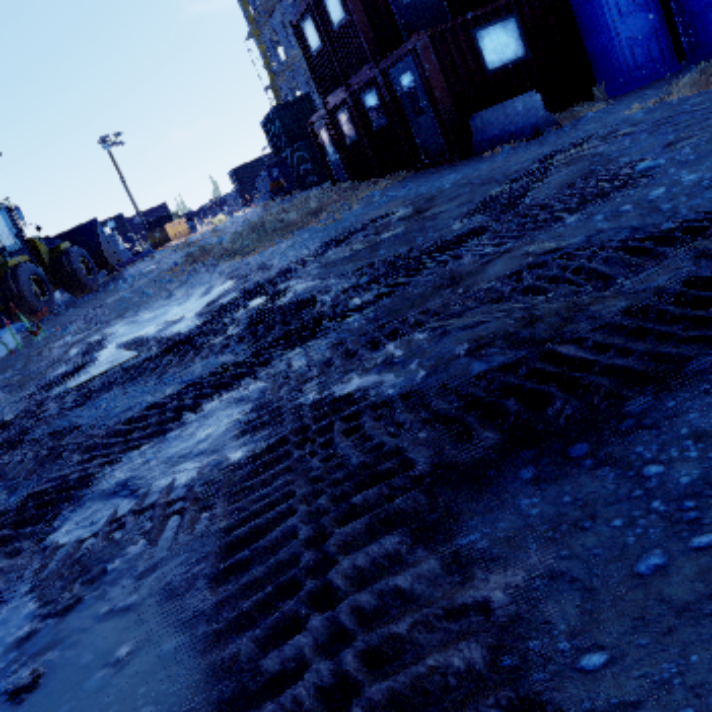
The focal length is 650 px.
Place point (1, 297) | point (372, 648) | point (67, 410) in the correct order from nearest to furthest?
point (372, 648)
point (67, 410)
point (1, 297)

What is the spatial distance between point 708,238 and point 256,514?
2626 mm

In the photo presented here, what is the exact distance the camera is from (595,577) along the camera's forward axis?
1730mm

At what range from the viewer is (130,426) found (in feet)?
13.4

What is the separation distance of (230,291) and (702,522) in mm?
7414

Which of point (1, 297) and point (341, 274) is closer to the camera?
point (341, 274)

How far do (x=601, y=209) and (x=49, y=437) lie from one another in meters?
4.47

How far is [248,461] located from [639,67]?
1249 cm

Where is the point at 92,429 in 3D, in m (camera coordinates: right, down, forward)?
(-2.02, 0.54, 4.93)

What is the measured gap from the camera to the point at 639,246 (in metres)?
3.52

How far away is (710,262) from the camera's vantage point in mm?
2909

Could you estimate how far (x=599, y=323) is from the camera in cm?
283

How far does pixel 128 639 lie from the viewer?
2.08 m

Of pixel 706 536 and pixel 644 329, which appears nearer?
pixel 706 536

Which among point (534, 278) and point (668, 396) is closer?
point (668, 396)

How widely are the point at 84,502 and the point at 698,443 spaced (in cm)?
274

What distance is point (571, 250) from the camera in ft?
13.0

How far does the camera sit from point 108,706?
1.82 meters

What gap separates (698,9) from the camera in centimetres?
1143

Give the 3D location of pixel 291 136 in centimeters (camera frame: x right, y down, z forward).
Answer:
(-382, -1281, 3644)

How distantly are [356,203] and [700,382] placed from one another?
37.6 ft

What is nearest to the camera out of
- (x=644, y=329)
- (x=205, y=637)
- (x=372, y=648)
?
(x=372, y=648)

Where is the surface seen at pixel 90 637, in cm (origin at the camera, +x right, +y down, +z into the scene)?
(-87, 91, 218)
